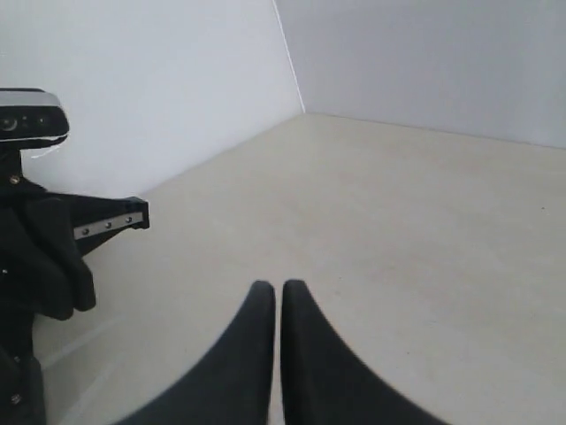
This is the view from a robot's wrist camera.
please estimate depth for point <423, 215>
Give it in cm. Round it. 57 cm
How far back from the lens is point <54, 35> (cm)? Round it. 76 cm
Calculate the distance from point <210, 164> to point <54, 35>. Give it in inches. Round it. 15 in
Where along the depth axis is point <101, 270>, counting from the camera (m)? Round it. 0.69 m
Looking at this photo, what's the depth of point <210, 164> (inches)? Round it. 39 in
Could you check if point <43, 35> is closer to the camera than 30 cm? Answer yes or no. no
